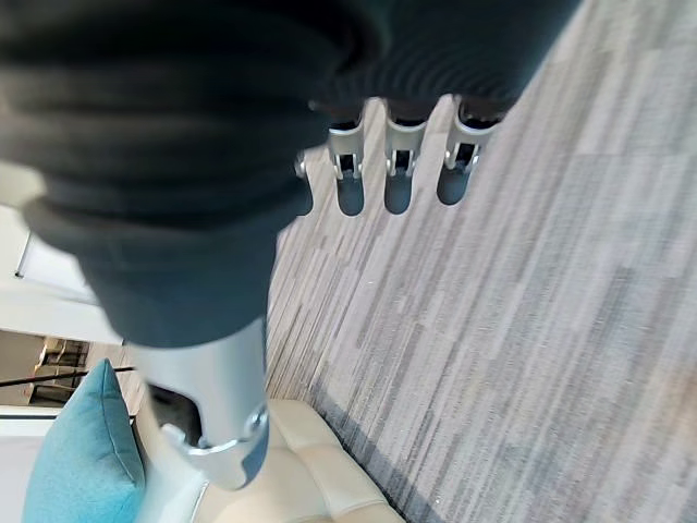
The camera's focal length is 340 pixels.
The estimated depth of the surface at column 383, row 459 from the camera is 85.6 cm.
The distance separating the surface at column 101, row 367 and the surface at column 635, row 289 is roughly 109.0 cm.
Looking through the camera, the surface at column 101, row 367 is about 81.8 cm away.
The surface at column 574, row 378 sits 59.7 cm from the camera.
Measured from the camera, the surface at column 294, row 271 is 144.4 cm away.
